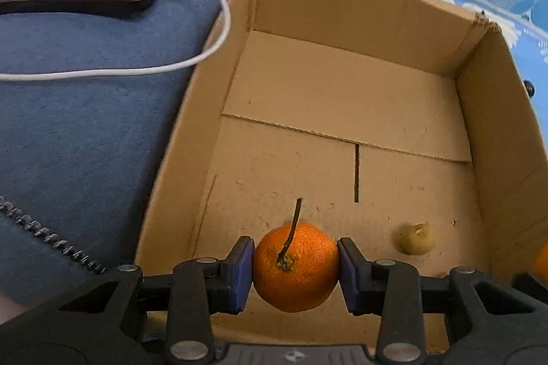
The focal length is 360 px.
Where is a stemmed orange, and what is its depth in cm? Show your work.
Pixel: (295, 266)
Edge pixels: (295, 224), (295, 313)
Apparent size = 313 - 224 = 89 px
Physical size ≈ 3.4 cm
Depth = focal length · physical size / apparent size = 360 · 3.4 / 89 = 13.8 cm
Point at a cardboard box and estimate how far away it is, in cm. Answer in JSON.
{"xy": [497, 106], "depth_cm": 33.3}
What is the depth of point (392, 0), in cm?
35.2
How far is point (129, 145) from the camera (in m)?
0.201
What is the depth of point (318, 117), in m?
0.360
